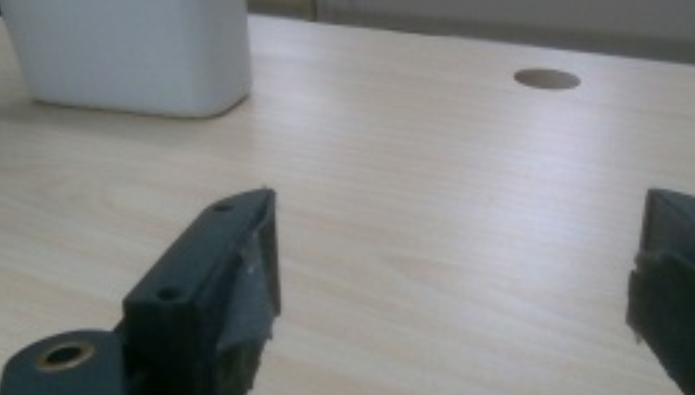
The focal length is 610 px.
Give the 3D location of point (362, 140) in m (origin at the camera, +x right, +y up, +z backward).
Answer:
(0.010, 0.034, -0.358)

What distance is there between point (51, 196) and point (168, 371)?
0.272m

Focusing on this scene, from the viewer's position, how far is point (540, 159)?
1.087 ft

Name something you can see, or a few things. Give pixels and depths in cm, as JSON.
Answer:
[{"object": "holder", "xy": [126, 15], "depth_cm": 36.1}]

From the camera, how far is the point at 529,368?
0.200m

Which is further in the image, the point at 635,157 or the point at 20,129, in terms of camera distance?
the point at 20,129

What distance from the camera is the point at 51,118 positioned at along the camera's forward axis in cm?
39.7

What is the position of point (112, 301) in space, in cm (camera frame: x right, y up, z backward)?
(-8.9, -4.0, -24.0)

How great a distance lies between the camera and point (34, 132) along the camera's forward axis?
1.240 feet

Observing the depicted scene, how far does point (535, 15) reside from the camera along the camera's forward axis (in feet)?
5.141

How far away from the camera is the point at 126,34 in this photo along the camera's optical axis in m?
0.369

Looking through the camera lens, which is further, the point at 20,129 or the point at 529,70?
the point at 529,70

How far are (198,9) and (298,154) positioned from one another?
4.04 inches

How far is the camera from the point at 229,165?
1.095ft

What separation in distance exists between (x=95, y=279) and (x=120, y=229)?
0.119ft

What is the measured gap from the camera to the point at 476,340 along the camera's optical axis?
214 millimetres

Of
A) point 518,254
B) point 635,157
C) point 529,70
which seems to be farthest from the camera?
point 529,70

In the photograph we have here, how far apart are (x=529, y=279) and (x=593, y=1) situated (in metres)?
1.461
